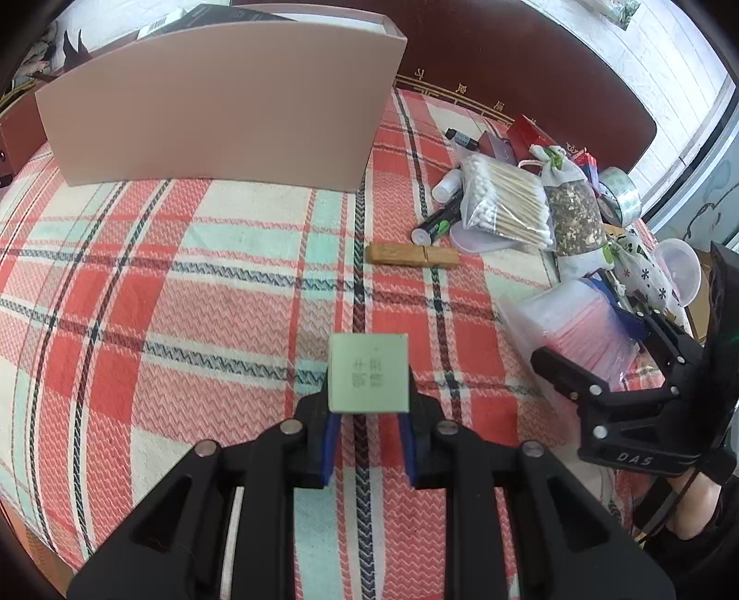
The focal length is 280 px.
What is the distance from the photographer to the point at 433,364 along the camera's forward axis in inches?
5.72

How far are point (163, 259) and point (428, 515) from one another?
200 millimetres

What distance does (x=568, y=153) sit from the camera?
0.41m

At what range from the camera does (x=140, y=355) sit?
10.7 centimetres

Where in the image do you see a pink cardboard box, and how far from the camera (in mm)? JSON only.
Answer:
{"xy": [221, 106], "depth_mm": 122}

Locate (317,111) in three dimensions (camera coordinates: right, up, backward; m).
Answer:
(-0.030, 0.109, -0.135)

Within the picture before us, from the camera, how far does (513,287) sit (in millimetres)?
191

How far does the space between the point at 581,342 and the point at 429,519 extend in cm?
14.0

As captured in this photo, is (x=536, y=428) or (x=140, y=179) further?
(x=140, y=179)

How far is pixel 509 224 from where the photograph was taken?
0.18 metres

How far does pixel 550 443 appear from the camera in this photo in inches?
5.30

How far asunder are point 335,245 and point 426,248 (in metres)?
0.06

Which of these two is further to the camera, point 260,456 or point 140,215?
point 140,215

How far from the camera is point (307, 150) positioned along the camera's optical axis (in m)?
0.16

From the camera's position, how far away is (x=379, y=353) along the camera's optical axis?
0.250 feet

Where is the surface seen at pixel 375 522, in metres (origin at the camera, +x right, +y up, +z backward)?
(0.003, -0.100, -0.099)

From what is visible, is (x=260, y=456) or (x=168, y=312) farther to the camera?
(x=168, y=312)

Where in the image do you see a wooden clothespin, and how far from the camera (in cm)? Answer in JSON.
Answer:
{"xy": [412, 256], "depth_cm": 16.6}

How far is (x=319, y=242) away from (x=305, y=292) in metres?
0.04
